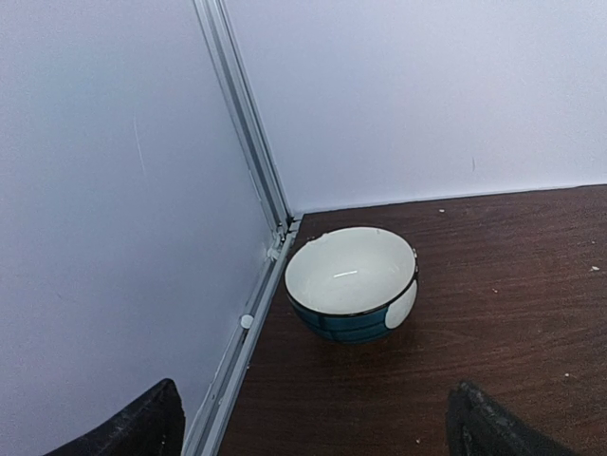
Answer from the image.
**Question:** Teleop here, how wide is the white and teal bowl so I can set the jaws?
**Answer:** About 4.2 inches

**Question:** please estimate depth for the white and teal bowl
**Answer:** About 12.1 inches

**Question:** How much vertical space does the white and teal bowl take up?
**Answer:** About 2.5 inches

